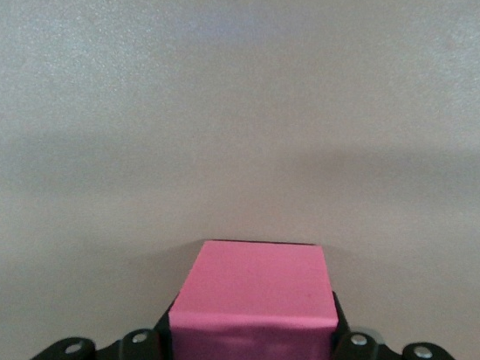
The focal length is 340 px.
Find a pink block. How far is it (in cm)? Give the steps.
Pixel: (254, 315)
Edges: (169, 318), (337, 318)
Apparent size = 337 - 169 = 168 px
Real size ≈ 5.9 cm
Distance from the camera = focal length × real size / apparent size = 340 × 5.9 / 168 = 11.9 cm
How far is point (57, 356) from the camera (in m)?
0.10
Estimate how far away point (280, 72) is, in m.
0.15
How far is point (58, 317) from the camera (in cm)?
18.2
